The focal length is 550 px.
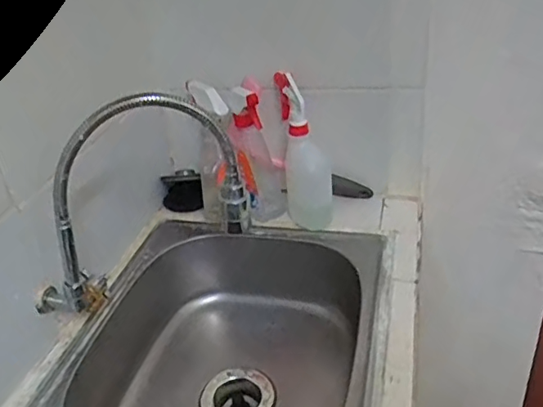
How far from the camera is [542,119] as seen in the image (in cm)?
86.9

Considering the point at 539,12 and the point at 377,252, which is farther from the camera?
the point at 377,252

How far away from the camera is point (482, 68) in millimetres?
865

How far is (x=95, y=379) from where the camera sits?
78.2 cm

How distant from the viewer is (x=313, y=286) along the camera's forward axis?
2.970ft

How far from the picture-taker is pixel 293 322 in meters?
0.931

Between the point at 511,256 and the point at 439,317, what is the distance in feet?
0.727

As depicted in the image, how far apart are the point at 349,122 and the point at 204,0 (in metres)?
0.315

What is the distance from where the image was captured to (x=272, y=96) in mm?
911

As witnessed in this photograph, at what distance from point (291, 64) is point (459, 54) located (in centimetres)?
26.6

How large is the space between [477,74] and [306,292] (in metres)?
0.448

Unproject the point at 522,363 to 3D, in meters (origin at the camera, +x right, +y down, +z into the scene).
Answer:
(0.522, 0.333, 1.147)

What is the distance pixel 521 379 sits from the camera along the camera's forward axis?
1.167m

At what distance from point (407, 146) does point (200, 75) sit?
384mm

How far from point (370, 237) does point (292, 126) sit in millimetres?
216

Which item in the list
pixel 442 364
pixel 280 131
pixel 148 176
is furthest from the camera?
pixel 442 364

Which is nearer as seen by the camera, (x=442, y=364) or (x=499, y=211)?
(x=499, y=211)

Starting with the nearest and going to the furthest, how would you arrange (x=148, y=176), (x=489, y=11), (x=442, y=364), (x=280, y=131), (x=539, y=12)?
(x=539, y=12) < (x=489, y=11) < (x=280, y=131) < (x=148, y=176) < (x=442, y=364)

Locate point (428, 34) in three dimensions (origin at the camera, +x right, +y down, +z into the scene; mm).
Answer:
(249, -269, 878)

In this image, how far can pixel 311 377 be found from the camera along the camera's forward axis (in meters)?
0.941

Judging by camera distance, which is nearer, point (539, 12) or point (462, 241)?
point (539, 12)

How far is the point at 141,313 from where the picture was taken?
868 millimetres

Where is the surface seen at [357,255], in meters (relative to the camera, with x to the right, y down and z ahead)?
(0.130, 0.078, 0.832)
